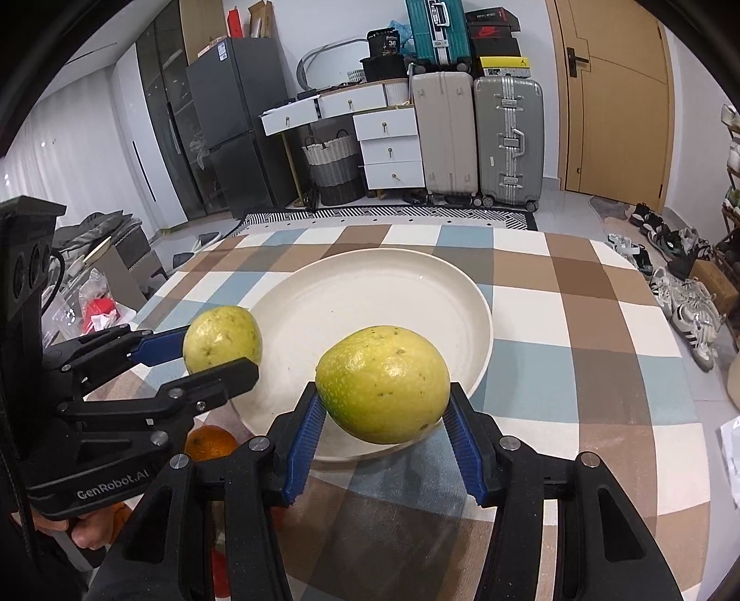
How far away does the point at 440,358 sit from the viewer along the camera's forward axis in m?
0.10

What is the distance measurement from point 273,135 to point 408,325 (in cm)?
197.0

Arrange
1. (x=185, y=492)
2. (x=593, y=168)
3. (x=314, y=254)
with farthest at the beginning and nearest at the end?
(x=593, y=168)
(x=314, y=254)
(x=185, y=492)

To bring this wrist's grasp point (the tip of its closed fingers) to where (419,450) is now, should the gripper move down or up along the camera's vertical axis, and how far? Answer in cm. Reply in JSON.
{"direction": "down", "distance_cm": 3.8}

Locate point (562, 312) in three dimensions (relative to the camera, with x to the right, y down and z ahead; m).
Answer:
(0.150, -0.007, 0.204)

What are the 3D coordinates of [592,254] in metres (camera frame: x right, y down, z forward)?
(0.239, -0.076, 0.254)

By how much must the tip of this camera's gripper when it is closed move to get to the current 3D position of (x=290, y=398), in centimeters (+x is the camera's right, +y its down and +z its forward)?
(-6.6, 1.8, 5.6)

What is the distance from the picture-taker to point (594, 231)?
1114 mm

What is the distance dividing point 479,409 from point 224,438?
158 millimetres

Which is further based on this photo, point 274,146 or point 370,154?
point 274,146

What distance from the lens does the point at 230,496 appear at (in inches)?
2.05

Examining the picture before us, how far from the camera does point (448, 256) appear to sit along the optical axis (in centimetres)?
28.5

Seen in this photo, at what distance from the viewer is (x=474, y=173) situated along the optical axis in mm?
1302

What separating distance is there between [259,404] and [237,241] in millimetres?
358

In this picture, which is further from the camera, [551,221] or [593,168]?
[593,168]

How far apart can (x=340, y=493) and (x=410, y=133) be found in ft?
5.09

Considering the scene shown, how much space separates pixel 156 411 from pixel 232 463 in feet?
0.16

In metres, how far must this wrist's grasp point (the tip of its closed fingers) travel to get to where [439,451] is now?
0.05

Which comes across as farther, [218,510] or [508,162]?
[508,162]

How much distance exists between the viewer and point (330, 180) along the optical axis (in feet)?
5.21

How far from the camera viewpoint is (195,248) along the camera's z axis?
5.401 feet

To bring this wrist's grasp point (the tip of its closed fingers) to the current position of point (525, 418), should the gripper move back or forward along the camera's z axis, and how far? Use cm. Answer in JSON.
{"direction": "forward", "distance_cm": 2.1}

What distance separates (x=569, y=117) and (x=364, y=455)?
2085mm

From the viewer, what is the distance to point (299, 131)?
1681 mm

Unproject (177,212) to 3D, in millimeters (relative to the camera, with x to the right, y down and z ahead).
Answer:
(-2163, -1132, 2230)

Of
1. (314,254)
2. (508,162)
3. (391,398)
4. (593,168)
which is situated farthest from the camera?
(593,168)

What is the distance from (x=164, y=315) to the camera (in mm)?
310
